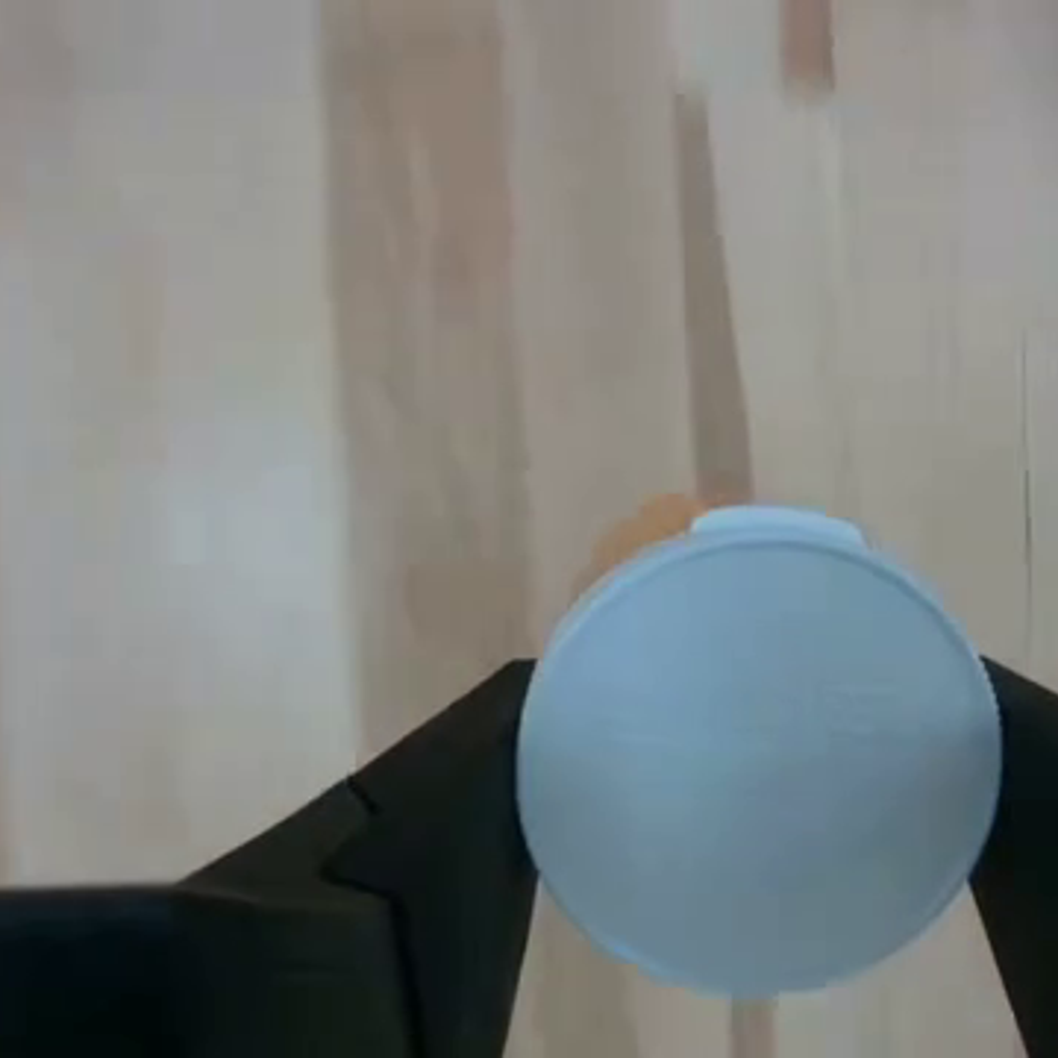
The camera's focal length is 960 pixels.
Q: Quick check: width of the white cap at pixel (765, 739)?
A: ~45 mm
